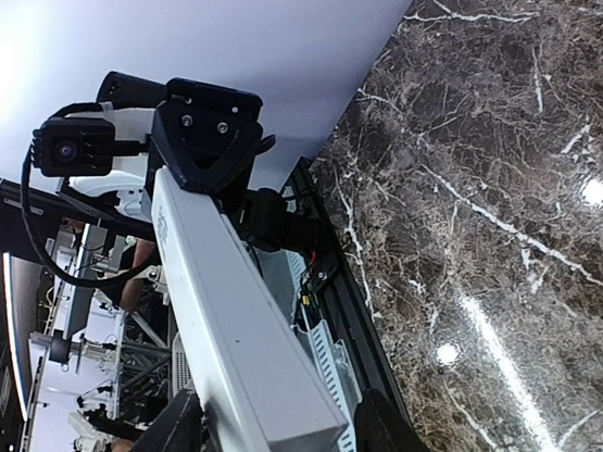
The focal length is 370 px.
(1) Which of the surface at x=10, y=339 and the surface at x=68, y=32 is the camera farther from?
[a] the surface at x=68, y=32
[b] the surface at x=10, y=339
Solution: [b] the surface at x=10, y=339
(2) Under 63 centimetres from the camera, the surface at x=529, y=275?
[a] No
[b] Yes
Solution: [b] Yes
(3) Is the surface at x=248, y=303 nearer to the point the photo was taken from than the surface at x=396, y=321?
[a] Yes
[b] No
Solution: [a] Yes
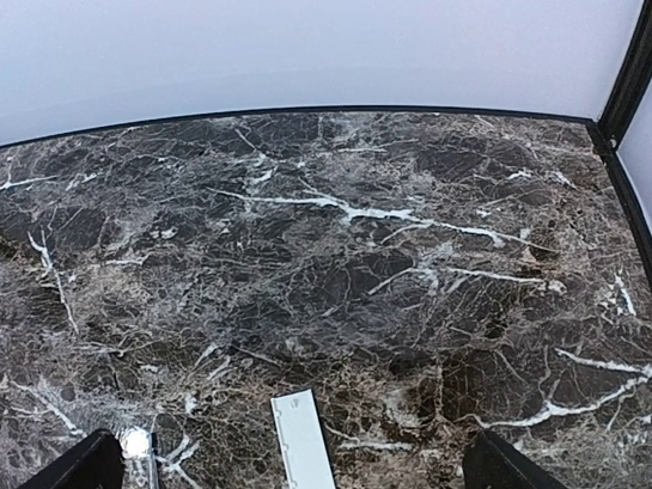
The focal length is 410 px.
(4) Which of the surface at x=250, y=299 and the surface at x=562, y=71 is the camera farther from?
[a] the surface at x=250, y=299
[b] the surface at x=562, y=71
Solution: [b] the surface at x=562, y=71
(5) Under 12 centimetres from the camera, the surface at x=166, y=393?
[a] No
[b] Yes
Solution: [a] No
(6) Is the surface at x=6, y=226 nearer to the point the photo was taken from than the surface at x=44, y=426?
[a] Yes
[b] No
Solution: [b] No
